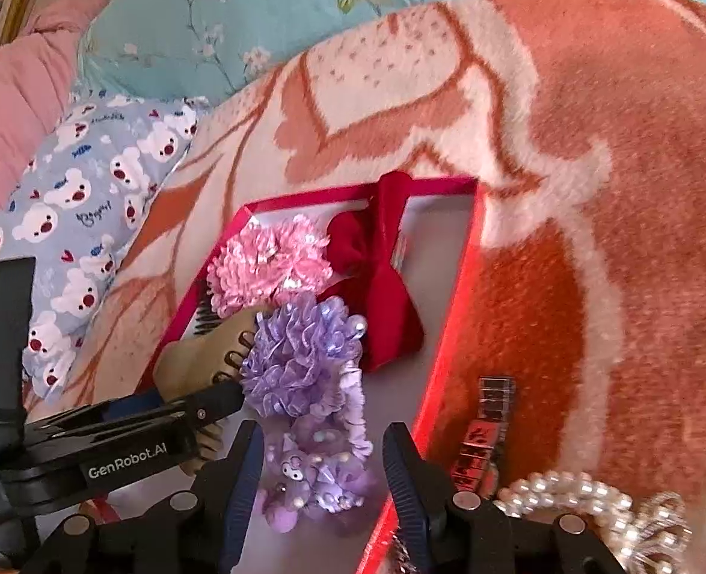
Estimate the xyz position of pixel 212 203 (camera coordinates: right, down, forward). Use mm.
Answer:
(-167, -105, 421)

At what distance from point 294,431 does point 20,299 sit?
0.137 meters

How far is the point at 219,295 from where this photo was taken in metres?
0.240

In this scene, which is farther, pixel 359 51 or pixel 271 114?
pixel 271 114

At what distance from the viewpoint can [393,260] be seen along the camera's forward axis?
0.215 meters

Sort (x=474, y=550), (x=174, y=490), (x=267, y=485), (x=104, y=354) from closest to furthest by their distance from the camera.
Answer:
(x=474, y=550)
(x=267, y=485)
(x=174, y=490)
(x=104, y=354)

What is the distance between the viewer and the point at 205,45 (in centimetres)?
44.9

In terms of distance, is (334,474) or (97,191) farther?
(97,191)

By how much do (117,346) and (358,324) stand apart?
12.52 inches

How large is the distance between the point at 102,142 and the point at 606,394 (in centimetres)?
64.8

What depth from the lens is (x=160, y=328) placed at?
12.75 inches

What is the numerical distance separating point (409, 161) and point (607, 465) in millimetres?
253

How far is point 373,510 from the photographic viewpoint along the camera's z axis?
0.142m

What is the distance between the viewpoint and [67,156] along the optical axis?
0.419 meters

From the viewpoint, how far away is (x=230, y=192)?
1.349ft

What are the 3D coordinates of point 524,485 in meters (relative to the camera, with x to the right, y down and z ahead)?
(0.069, 0.074, 0.118)

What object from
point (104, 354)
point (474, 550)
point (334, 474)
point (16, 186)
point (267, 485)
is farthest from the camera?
point (16, 186)

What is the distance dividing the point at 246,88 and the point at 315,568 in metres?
0.572

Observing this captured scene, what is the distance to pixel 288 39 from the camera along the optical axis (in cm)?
42.2

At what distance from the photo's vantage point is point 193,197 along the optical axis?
0.459m

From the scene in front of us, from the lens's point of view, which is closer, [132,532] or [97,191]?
[132,532]

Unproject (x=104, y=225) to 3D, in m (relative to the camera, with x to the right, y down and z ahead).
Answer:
(-0.354, -0.101, 0.446)

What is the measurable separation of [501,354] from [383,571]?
122 millimetres
